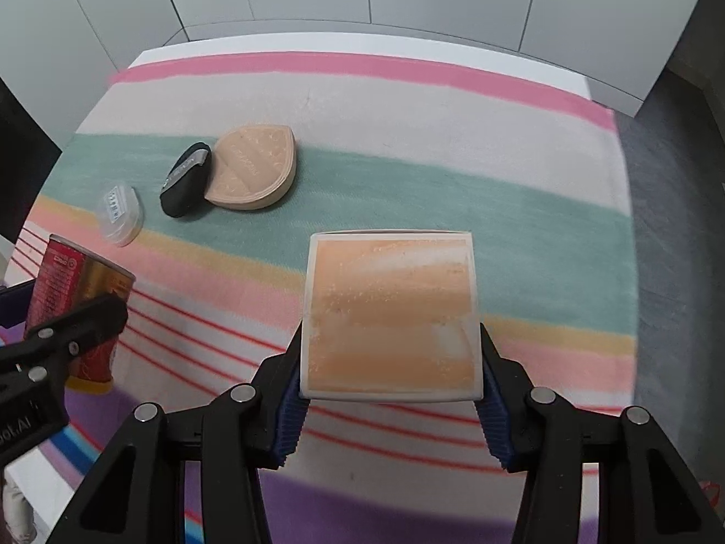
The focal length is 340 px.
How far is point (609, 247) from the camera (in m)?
0.180
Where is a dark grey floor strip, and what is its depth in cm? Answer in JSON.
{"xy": [680, 225], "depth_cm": 68.6}
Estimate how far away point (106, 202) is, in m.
0.190
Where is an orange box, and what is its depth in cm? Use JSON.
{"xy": [391, 316], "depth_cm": 9.2}
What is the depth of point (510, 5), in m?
0.717
